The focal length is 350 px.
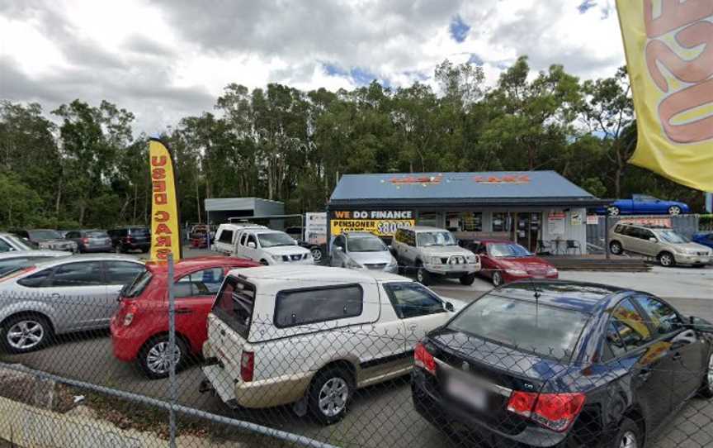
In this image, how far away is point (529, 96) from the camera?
32.0m

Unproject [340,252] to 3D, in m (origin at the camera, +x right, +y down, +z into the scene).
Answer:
(-0.54, 0.96, 11.80)

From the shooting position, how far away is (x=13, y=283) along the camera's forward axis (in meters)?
5.57

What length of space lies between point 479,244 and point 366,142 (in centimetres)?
2722

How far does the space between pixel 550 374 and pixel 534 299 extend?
3.28ft

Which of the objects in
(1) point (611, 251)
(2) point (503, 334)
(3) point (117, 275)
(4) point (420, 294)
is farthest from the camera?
(1) point (611, 251)

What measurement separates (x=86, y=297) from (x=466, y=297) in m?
8.59

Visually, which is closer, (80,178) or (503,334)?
(503,334)

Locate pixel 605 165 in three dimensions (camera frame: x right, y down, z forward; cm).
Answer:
(2617, -612, 3666)

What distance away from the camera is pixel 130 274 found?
6.40 meters

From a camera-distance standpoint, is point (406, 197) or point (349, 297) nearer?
point (349, 297)

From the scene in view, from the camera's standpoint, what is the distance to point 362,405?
398 centimetres

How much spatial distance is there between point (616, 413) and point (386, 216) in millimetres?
16319

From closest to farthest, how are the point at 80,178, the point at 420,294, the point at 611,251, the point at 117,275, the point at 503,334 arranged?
the point at 503,334 < the point at 420,294 < the point at 117,275 < the point at 611,251 < the point at 80,178

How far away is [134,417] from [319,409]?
2.10 metres

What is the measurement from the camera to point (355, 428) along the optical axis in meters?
3.56

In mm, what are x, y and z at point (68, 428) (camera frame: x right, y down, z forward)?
(-2680, 1903, 3248)

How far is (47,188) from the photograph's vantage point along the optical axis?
36.6 m

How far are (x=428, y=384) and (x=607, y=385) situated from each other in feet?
4.20

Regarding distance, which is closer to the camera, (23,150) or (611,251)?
(611,251)

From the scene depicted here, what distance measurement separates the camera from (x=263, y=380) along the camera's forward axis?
3205mm

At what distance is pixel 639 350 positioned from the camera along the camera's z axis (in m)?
2.86

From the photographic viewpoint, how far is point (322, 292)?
3.84 m
